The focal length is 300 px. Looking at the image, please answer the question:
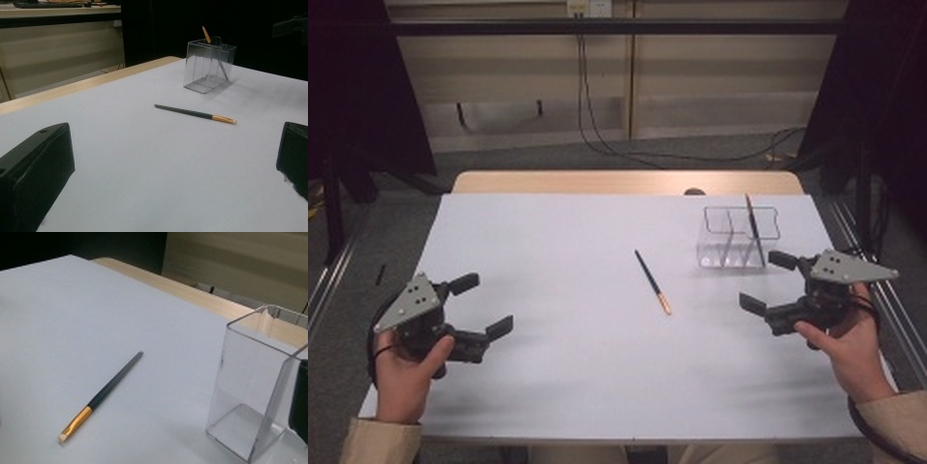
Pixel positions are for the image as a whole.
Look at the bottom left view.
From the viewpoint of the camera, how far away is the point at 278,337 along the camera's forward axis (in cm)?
24.5

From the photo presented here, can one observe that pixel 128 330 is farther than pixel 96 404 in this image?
Yes

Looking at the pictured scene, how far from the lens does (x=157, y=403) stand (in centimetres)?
28.7

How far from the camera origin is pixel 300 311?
1.48m

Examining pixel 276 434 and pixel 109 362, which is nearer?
pixel 276 434

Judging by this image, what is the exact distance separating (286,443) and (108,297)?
0.36 metres

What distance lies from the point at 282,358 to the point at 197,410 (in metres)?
0.11

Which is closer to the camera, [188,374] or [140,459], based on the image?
[140,459]

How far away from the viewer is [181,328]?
16.20 inches

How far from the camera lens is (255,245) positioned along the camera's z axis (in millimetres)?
1505

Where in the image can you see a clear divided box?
(269, 394)

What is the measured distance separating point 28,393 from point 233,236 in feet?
4.91

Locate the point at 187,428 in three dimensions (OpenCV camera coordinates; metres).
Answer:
(0.028, 0.069, 0.263)

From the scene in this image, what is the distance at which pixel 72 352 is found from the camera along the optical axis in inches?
13.70

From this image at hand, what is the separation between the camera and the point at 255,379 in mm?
206

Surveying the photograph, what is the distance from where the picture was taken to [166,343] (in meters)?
0.38

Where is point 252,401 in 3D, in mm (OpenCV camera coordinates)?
(66, 36, 214)

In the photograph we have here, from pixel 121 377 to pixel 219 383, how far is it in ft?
0.38
